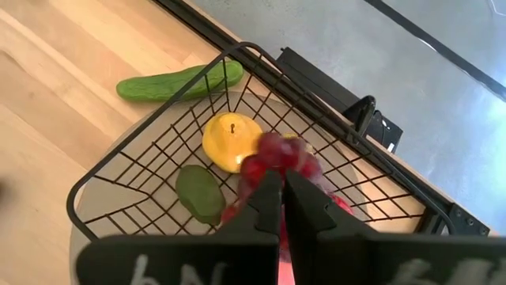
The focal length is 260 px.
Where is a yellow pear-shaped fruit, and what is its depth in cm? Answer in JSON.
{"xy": [232, 131], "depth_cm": 27.9}
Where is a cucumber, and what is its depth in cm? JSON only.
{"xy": [155, 87], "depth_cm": 33.0}
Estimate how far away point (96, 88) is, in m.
0.35
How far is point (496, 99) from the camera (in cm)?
144.9
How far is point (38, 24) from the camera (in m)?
0.35
